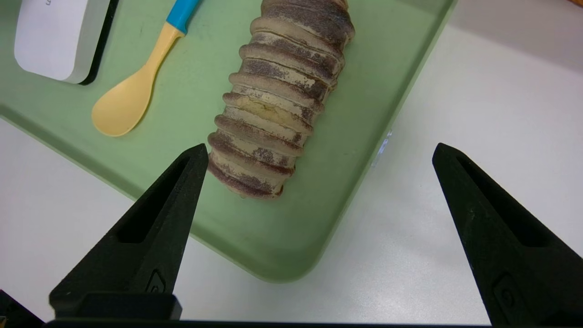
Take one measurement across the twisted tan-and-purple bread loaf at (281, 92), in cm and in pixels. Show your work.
Physical span ≈ 6.3 cm
Edge pixels: (233, 73), (323, 109)
Apparent span = √((323 - 233)² + (109 - 73)²) = 97 px
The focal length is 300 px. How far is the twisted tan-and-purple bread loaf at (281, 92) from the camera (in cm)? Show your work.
Distance from the camera = focal length · physical span / apparent span = 300 · 6.3 / 97 = 19.5 cm
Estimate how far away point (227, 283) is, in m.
0.229
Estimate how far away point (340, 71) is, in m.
0.207
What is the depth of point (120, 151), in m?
0.248
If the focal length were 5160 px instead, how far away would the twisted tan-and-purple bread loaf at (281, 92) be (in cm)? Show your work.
Distance from the camera = focal length · physical span / apparent span = 5160 · 6.3 / 97 = 335.1 cm
